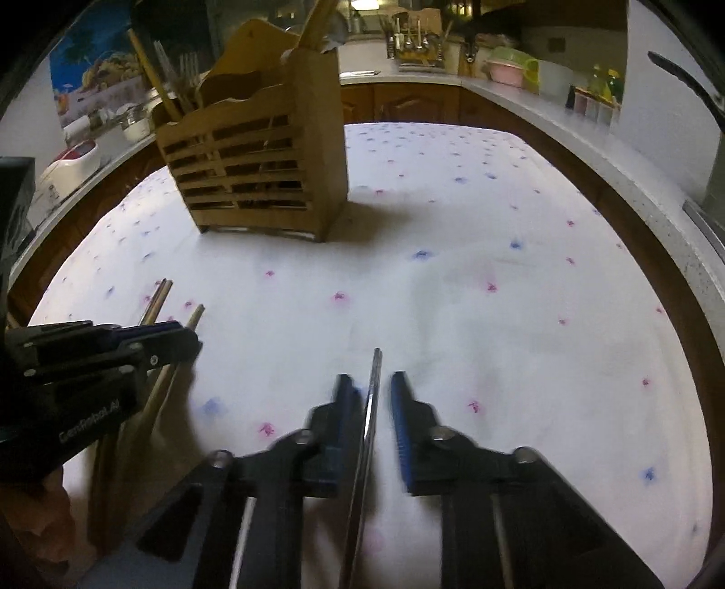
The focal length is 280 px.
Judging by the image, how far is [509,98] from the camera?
1.453ft

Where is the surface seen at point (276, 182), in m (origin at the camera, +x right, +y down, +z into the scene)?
(-0.063, -0.088, 0.169)

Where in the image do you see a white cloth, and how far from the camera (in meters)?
(453, 272), 0.165 meters

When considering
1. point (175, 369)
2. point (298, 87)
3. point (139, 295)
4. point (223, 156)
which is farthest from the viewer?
point (139, 295)

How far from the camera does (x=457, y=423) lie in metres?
0.110

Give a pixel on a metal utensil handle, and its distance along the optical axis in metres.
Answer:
[373,408], 0.118 metres

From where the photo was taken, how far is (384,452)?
4.16 inches

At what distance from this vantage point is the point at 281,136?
0.448 feet

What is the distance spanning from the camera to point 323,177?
17.5 centimetres

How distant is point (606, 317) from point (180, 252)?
0.341 meters

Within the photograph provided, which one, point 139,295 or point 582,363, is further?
point 139,295

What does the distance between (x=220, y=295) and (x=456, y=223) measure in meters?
0.177

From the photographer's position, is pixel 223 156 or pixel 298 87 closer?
pixel 298 87

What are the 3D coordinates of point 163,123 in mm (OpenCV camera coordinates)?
(-166, -152, 140)

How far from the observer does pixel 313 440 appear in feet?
0.258

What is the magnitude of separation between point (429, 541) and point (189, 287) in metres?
0.217

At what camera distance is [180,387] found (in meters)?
0.129

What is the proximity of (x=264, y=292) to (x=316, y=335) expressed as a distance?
0.050m

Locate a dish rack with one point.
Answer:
(413, 45)

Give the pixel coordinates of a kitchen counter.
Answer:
(544, 104)

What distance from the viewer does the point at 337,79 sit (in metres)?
0.144
